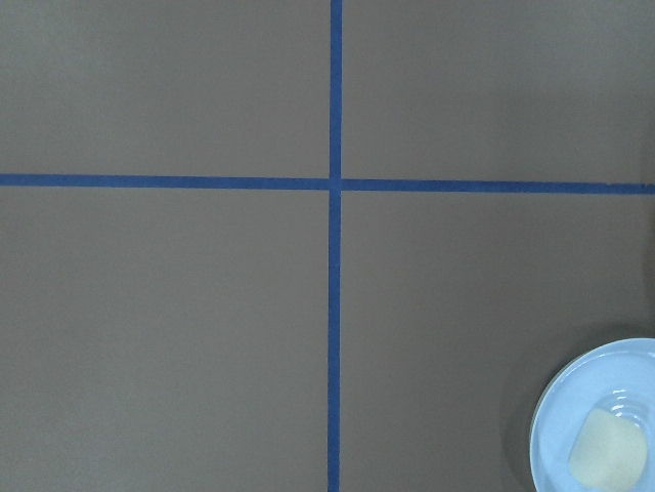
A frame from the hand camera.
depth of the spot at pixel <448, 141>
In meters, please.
0.368 meters
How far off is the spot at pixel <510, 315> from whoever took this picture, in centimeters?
37.6 centimeters
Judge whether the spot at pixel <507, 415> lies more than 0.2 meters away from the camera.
yes
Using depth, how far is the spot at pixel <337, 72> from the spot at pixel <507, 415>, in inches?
11.9 inches
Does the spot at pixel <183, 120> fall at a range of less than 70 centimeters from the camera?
yes
